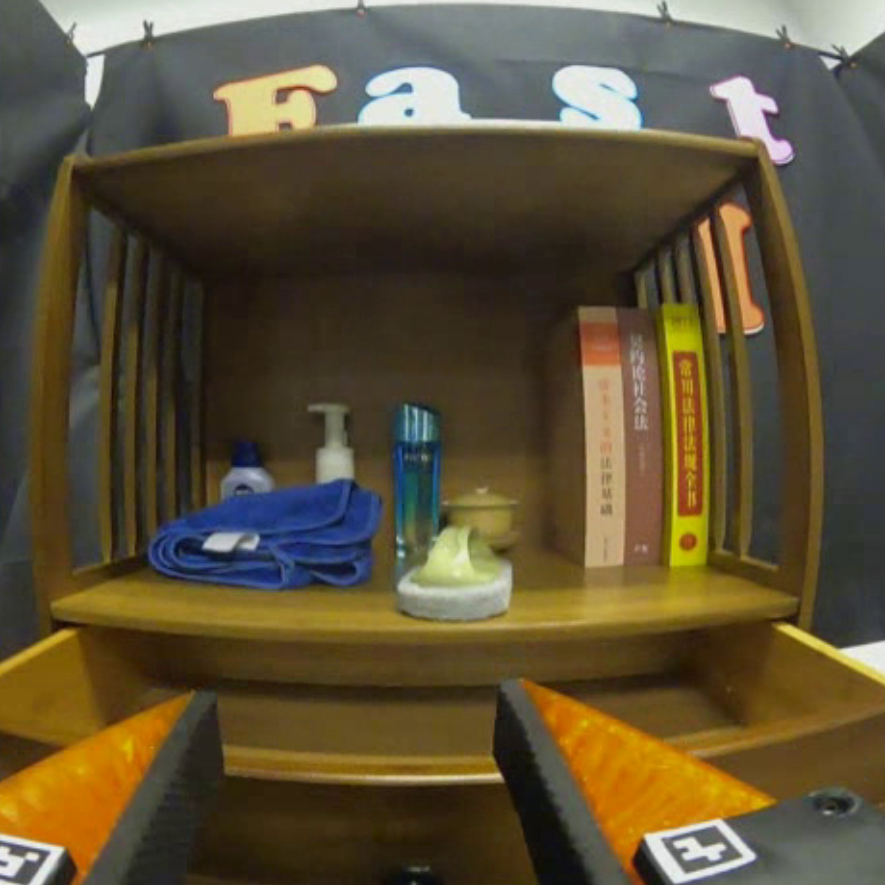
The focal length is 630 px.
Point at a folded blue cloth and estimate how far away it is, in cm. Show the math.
Location: (270, 533)
Opposite edges: (156, 533), (376, 533)
Size in the image = 376 − 156 = 220 px
Physical size ≈ 19.3 cm
Distance = focal length × physical size ÷ size in the image = 630 × 19.3 ÷ 220 = 55.3 cm
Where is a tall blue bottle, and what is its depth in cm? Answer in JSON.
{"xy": [416, 478], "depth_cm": 70.1}
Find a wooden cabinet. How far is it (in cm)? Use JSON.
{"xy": [428, 370], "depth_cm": 76.2}
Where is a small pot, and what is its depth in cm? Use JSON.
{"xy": [485, 510], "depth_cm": 66.3}
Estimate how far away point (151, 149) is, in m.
0.430
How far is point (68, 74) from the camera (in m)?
1.113
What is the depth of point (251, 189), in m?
0.497
